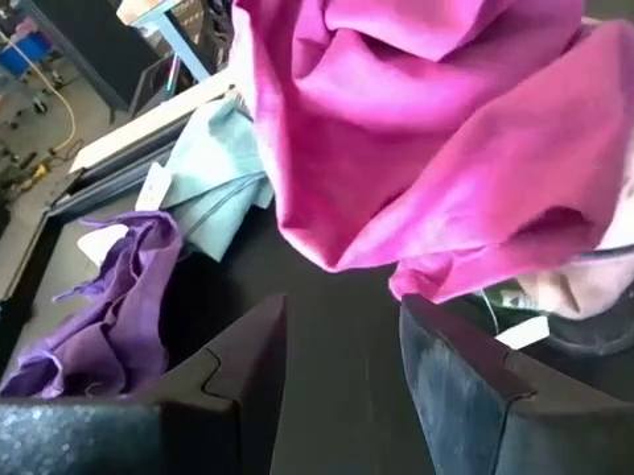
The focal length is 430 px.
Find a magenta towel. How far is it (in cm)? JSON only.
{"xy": [392, 70], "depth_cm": 17.0}
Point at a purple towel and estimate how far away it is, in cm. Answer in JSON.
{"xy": [102, 355], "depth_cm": 28.4}
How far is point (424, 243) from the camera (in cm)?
13.6
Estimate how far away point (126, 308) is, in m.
0.291
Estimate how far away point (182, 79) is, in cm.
162.6
